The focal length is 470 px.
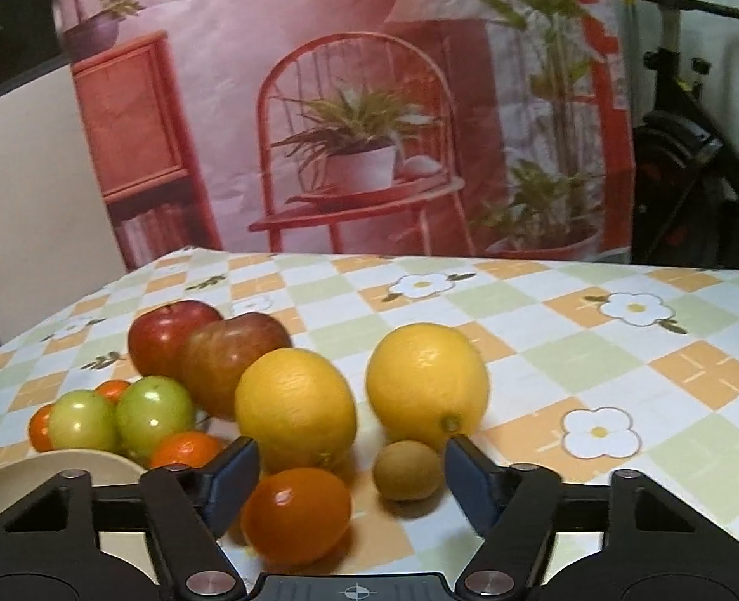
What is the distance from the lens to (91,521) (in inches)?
2.48

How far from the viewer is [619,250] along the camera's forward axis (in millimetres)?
1163

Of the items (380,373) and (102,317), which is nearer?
(380,373)

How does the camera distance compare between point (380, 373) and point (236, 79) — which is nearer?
point (380, 373)

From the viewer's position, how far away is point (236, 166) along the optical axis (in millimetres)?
884

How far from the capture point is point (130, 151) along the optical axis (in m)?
0.813

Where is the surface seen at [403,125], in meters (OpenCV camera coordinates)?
(0.071, -0.362, 0.937)

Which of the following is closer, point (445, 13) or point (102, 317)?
point (102, 317)

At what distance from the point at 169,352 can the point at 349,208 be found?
73.9cm

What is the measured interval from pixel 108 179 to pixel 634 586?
98.8 cm

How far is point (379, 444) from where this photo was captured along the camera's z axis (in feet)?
0.742

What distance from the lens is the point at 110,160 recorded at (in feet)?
2.645

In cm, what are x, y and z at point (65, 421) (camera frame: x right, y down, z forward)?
(-16.7, 6.4, 21.5)

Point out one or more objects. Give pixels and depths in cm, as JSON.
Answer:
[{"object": "counter", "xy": [659, 360], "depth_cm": 24.1}, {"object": "tangerine", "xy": [297, 515], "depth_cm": 15.4}]

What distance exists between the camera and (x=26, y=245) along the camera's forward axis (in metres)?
1.068

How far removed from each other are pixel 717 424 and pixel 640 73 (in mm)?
1229

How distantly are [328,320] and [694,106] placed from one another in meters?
1.109

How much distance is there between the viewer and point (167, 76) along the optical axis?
782 mm
